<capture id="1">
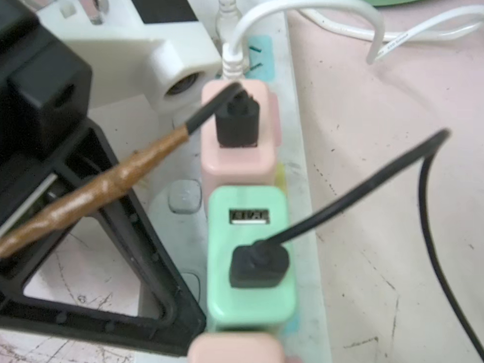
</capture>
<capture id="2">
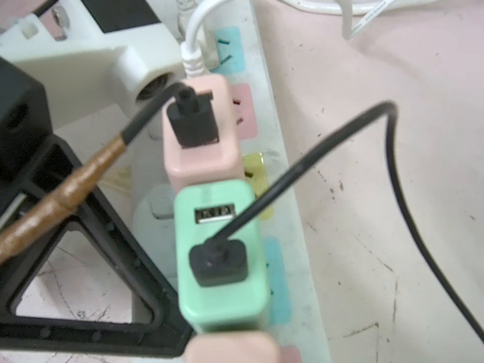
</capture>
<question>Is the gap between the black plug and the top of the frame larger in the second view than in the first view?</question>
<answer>No.</answer>
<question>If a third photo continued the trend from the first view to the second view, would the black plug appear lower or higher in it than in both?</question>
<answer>Higher.</answer>
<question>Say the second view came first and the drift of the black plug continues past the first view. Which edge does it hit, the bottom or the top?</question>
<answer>The bottom.</answer>
